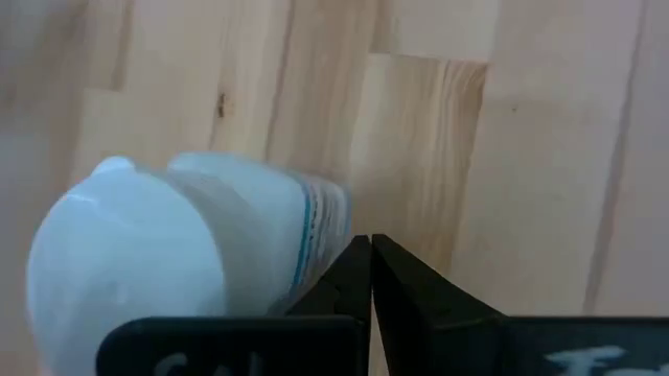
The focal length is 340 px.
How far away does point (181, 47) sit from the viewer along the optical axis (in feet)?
0.456

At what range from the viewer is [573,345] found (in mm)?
35

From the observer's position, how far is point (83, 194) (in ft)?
0.179

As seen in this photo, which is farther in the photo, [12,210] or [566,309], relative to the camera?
[12,210]

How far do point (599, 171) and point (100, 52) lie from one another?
19.9 cm

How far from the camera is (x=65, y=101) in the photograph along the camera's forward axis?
0.153 meters

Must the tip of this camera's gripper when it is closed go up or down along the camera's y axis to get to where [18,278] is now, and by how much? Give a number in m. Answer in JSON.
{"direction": "down", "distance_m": 0.022}

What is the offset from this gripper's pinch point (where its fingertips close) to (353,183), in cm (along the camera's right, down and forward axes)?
(-0.4, -2.2, 1.1)

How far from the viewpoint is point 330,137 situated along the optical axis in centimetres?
12.3

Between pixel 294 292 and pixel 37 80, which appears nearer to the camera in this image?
pixel 294 292

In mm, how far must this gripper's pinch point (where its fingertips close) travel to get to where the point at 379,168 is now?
29

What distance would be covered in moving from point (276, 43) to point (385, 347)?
11.1 centimetres

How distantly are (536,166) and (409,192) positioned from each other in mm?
40

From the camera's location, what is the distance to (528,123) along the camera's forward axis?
0.351 ft

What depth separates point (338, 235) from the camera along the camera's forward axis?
10.8cm

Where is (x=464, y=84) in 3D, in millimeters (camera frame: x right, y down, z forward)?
(42, -36, 112)

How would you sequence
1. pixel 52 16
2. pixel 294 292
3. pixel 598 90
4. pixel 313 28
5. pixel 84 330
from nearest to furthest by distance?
pixel 84 330, pixel 294 292, pixel 598 90, pixel 313 28, pixel 52 16

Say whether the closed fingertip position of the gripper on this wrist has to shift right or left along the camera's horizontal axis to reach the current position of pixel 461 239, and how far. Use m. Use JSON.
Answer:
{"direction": "right", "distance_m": 0.031}

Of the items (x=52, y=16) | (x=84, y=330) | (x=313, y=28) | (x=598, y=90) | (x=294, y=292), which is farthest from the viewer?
(x=52, y=16)

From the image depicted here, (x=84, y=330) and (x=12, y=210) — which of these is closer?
(x=84, y=330)

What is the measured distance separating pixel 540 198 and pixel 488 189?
0.016 m

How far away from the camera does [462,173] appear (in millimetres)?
112

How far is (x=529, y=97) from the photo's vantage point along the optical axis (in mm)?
107

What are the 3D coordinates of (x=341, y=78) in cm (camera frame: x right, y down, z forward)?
(0.1, -4.1, 12.2)

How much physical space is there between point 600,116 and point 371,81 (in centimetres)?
7.2

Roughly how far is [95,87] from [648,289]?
8.61 inches

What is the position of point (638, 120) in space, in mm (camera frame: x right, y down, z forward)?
(89, -21, 100)
